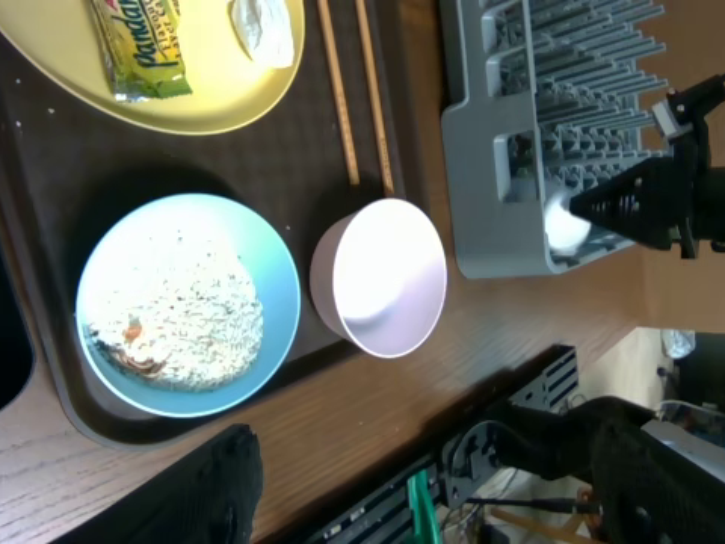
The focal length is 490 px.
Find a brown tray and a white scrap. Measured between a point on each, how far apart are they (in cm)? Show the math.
Brown tray: pixel (77, 165), depth ~ 25.8 cm
White scrap: pixel (269, 38), depth ~ 31.7 cm
Gap across the image ~ 12.7 cm
Depth gap = 31.7 - 25.8 = 5.9 cm
Straight-line distance = sqrt(gap across the image**2 + depth gap**2) = sqrt(12.7**2 + 5.9**2) = 14.0 cm
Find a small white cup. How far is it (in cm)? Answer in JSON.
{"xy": [379, 274], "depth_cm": 41.5}
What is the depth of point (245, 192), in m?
0.329
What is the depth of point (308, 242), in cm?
36.8
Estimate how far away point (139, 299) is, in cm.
27.4
